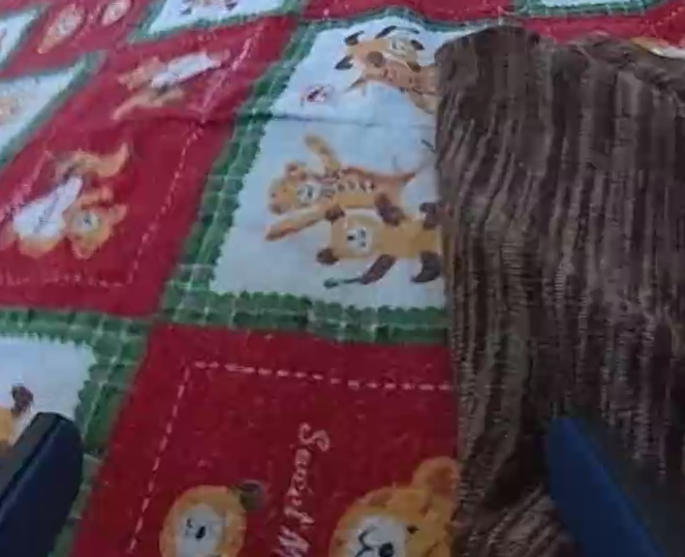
Can you tell if the spot at (459, 463) is closer to the camera than the spot at (629, 458)? Reply YES or NO.
NO.
How far from the spot at (459, 463) is the spot at (613, 241), in centimeters?
~6 centimetres.
Order the spot at (613, 241) and the spot at (653, 60) by distance to the camera: which is closest?
The spot at (613, 241).
Camera-to-spot at (33, 374) range, in centimeters?
~14 centimetres.
Can you tell how far the spot at (38, 313) is from the camera, in centimeters?
~16 centimetres.
Guess how far the spot at (105, 481) is from the lens. (in centimeters)
~12 centimetres.
Measure the straight-line distance from the spot at (38, 313) to the spot at (105, 481). (in centimeters)
~6 centimetres.
Calculate the distance from the spot at (629, 458) to the spot at (653, 60). (in centimeters)
~14 centimetres.
